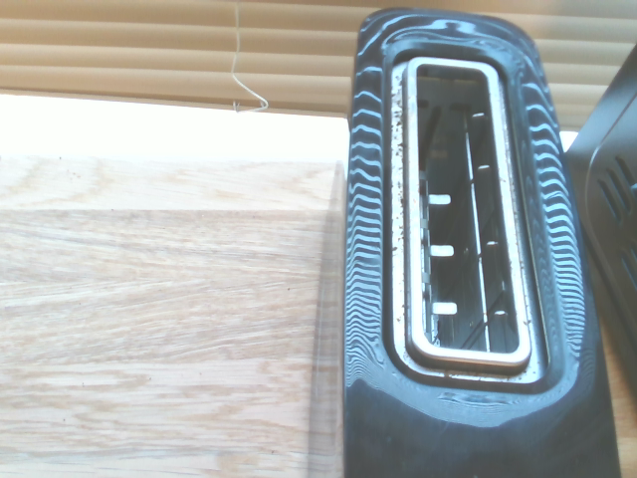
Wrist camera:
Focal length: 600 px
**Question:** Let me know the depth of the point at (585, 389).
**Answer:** 17.8cm

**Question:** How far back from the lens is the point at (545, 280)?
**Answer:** 20.0cm

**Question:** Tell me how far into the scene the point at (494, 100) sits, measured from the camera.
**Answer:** 24.3cm

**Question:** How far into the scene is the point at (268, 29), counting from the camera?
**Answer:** 40.7cm

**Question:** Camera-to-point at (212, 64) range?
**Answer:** 42.7cm

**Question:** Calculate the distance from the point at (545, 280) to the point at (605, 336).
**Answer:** 17.7cm

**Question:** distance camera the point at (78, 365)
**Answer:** 32.1cm

